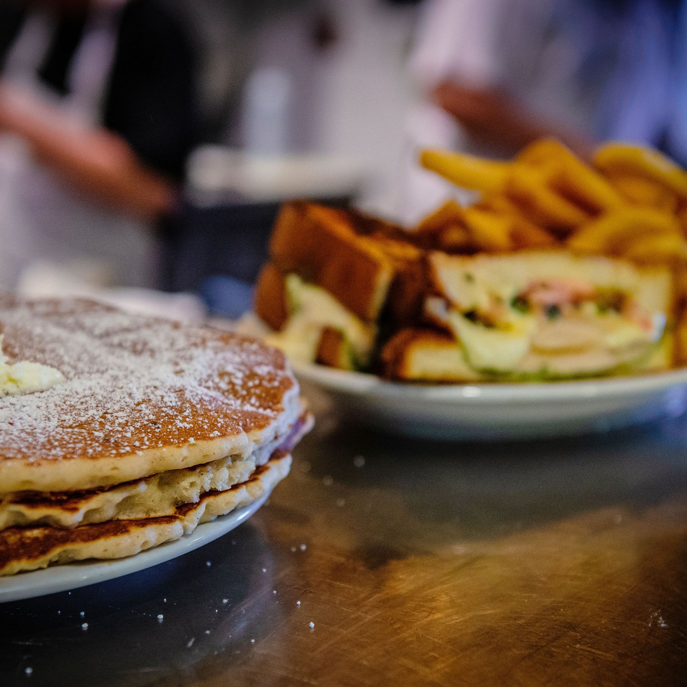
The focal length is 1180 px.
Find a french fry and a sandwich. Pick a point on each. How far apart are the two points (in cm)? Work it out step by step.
French fry: pixel (684, 255), depth ≈ 52.3 cm
Sandwich: pixel (535, 319), depth ≈ 49.4 cm
Difference across the image ≈ 7.8 cm
Depth difference = 52.3 - 49.4 = 2.9 cm
Straight-line distance = √(difference across the image² + depth difference²) = √(7.8² + 2.9²) = 8.3 cm
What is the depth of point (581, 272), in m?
0.51
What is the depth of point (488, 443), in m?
0.50
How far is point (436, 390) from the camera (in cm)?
46.3
